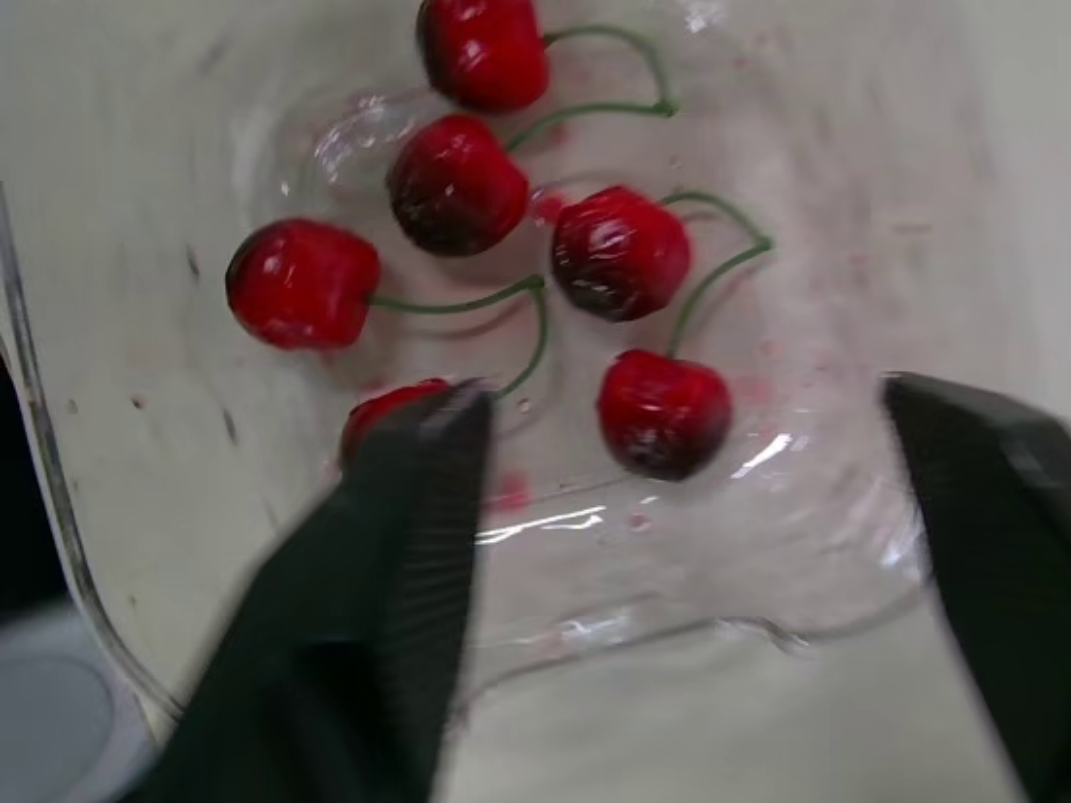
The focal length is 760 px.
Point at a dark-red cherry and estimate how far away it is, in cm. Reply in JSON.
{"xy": [304, 277], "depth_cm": 16.9}
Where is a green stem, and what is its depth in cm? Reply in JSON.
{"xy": [762, 244], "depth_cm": 19.5}
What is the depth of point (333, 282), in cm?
17.3
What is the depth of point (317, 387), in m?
0.186
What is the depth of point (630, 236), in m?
0.167
